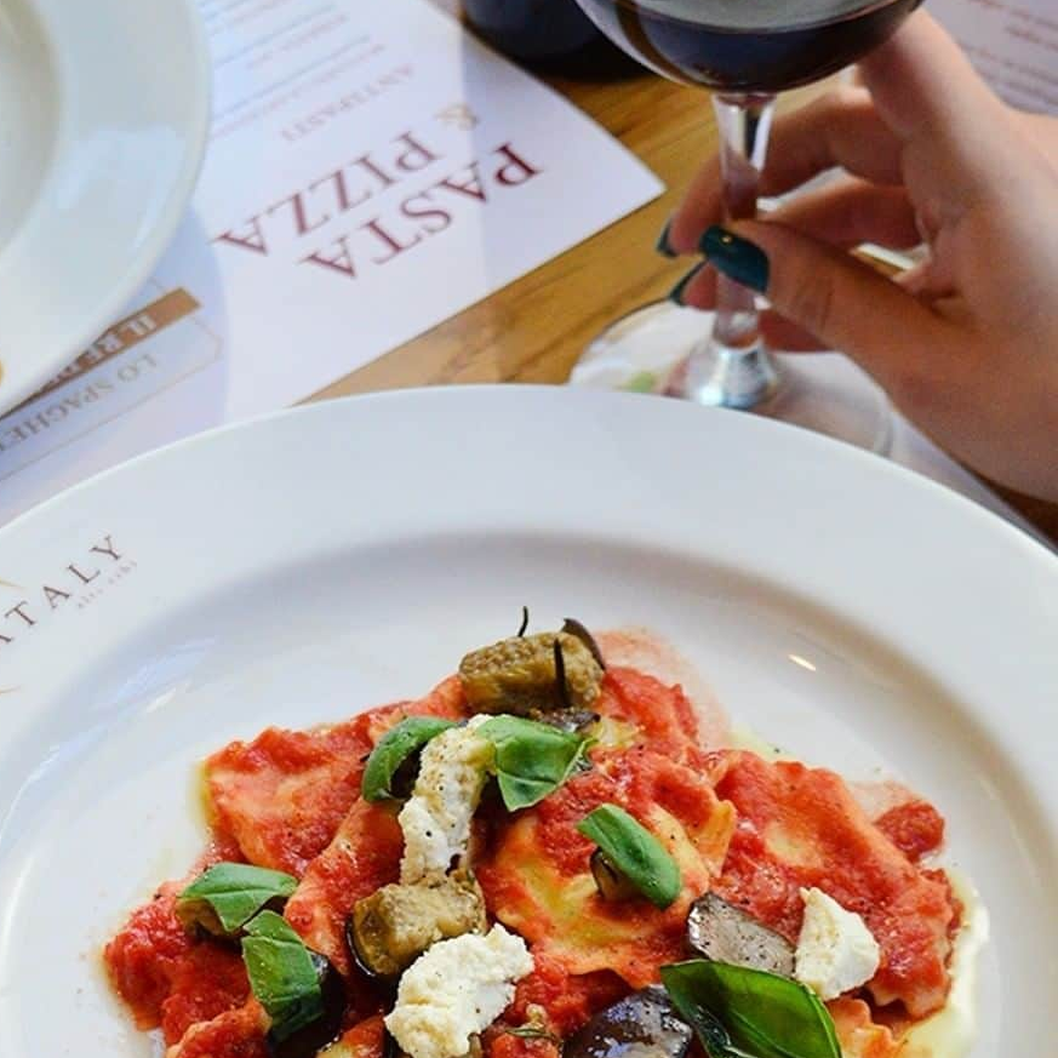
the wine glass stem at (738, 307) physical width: 0.4 in.
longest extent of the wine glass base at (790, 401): 3.1 in.
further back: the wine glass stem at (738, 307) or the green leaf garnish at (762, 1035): The wine glass stem.
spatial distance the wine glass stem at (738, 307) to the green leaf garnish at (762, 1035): 8.7 in.
